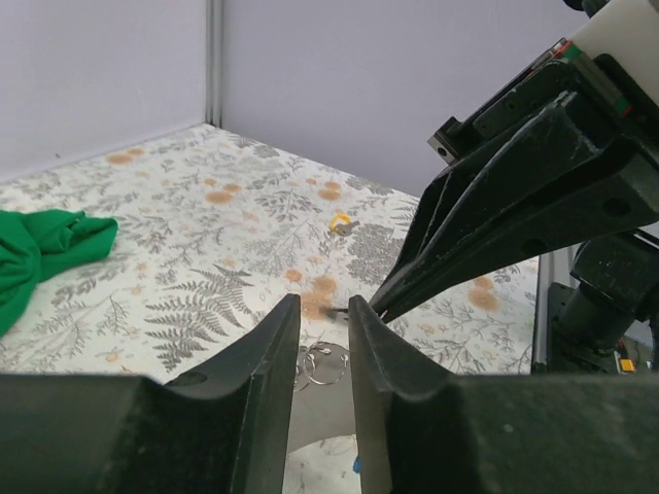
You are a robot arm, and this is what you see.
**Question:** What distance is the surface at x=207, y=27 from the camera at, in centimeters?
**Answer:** Maybe 80.3 centimeters.

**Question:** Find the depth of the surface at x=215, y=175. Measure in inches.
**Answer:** It's 26.2 inches away.

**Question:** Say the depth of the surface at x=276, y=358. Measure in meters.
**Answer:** The surface at x=276, y=358 sits about 0.089 meters away.

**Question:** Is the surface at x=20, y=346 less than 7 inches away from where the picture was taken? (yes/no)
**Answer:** no

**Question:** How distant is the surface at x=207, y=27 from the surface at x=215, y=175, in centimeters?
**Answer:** My estimate is 36.1 centimeters.

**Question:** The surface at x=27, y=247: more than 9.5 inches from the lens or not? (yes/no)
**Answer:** yes

